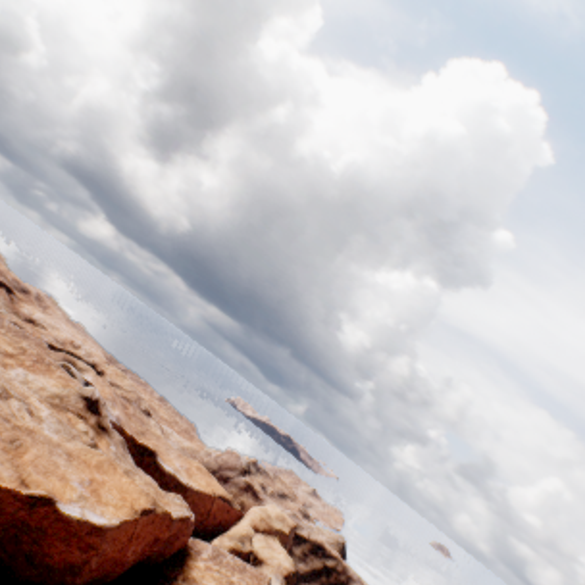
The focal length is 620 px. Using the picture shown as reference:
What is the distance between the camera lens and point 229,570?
58.2m

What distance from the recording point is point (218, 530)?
7371 centimetres

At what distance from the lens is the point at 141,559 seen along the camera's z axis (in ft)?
163

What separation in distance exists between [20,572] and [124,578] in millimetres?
14770

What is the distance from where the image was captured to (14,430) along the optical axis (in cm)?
4159

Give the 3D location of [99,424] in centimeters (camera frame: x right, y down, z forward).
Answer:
(-1908, 1301, 5782)

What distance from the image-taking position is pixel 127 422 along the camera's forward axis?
73.7m

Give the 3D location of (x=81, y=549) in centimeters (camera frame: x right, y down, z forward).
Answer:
(-1382, 1678, 3801)

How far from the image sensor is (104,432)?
5805cm

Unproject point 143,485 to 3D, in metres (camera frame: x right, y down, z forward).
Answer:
(-13.78, 17.73, 54.02)

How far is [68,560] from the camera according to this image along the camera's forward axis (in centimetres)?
3812

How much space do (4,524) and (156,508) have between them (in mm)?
11975

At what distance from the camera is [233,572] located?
5807 centimetres

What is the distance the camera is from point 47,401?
55183 mm
